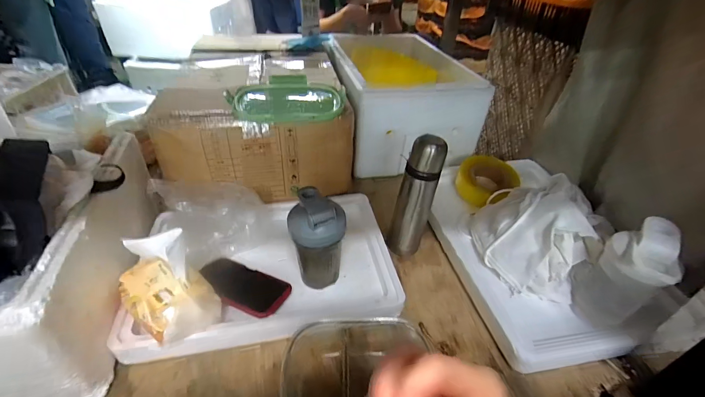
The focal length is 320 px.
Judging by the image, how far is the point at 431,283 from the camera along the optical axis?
619 mm

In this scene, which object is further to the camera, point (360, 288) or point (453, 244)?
point (453, 244)

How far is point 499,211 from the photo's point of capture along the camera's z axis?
0.676 metres

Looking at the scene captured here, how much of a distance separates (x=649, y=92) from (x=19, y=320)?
955 millimetres

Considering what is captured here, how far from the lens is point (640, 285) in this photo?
1.423ft

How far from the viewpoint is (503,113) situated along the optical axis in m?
1.179

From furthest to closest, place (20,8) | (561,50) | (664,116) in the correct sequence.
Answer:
(20,8)
(561,50)
(664,116)

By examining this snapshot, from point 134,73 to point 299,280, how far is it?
162.8cm

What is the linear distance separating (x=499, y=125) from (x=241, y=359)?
1.133m

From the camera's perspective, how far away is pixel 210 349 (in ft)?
1.613

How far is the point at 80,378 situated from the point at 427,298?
20.08 inches

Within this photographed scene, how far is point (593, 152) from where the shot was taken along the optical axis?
728 millimetres

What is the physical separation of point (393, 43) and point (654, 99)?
0.840m

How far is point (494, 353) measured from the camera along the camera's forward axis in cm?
50.2

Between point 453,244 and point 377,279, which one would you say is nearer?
point 377,279

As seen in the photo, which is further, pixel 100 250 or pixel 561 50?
pixel 561 50

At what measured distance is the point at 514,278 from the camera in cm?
57.3

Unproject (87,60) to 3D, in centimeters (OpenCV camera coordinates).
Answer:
(-148.3, -77.2, 179.8)

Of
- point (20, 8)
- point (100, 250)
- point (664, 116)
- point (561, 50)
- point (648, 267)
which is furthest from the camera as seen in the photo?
point (20, 8)

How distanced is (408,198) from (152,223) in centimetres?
50.9

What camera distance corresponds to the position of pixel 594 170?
72.8cm

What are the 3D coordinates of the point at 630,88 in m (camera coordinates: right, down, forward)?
(0.538, -0.213, 0.622)

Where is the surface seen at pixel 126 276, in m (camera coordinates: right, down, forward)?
(-0.332, 0.115, 0.473)
